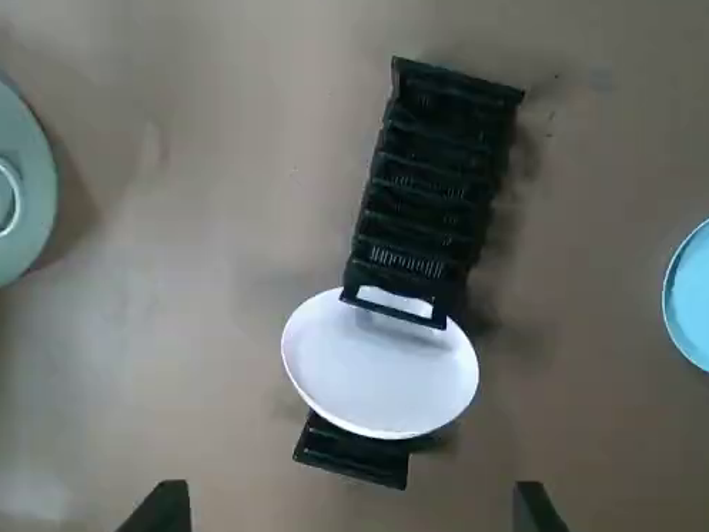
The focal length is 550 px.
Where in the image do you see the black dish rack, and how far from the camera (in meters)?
(434, 163), 0.531 meters

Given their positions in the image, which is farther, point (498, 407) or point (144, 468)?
point (144, 468)

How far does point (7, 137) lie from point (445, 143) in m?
0.413

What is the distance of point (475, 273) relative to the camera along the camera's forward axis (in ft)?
1.905

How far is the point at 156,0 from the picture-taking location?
1.899ft

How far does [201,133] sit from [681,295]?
52.9 centimetres

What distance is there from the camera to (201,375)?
638 millimetres

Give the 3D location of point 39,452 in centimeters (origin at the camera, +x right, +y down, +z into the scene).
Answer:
(-38.3, 22.8, 67.9)

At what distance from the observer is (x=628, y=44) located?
52.8 centimetres

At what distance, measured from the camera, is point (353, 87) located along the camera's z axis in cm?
56.7

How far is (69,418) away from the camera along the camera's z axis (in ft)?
2.187

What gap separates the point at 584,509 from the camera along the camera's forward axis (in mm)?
606

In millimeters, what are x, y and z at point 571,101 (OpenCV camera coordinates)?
(215, -162, 542)

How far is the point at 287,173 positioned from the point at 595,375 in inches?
15.60

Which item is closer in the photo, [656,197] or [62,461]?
[656,197]

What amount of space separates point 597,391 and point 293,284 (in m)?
0.352

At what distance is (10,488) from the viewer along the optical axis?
0.691 m

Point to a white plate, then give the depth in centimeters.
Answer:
[381,368], 52.5 centimeters

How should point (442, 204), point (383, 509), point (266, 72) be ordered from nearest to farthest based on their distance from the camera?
point (442, 204) → point (266, 72) → point (383, 509)
